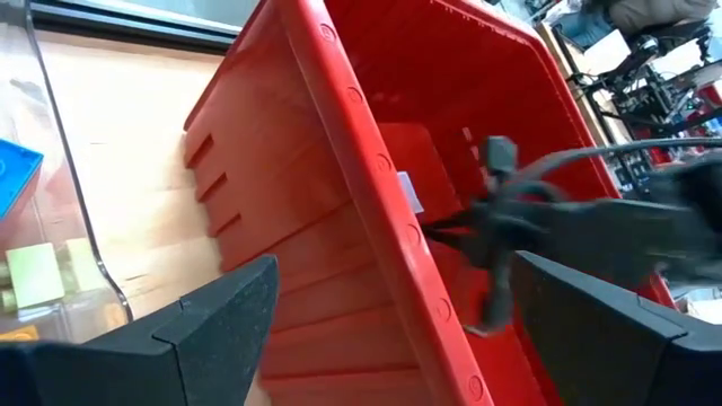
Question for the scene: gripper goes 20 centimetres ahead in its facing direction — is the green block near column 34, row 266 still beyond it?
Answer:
No.
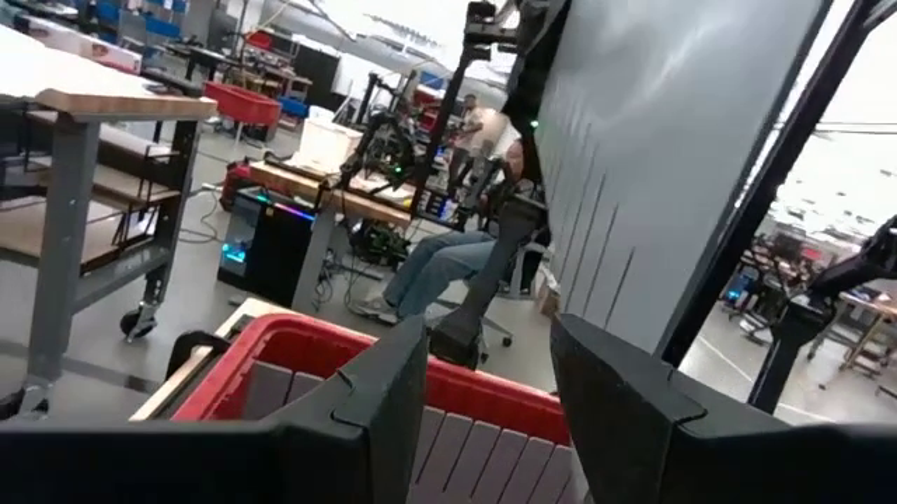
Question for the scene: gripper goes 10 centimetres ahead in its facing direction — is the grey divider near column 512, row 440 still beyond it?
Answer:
Yes.
